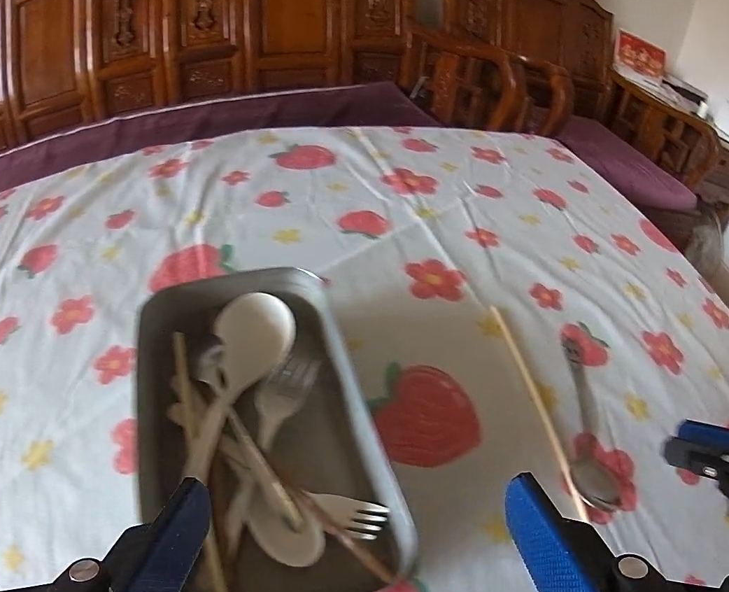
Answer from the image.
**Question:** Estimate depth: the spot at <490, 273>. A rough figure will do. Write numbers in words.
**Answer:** Thirty-nine centimetres

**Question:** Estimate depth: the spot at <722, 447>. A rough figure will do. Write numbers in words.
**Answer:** Seventeen centimetres

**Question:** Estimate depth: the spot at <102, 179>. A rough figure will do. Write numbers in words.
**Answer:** Forty-seven centimetres

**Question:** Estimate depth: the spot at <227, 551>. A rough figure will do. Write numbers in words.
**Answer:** Nineteen centimetres

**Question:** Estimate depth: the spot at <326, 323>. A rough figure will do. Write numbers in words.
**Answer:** Twenty-seven centimetres

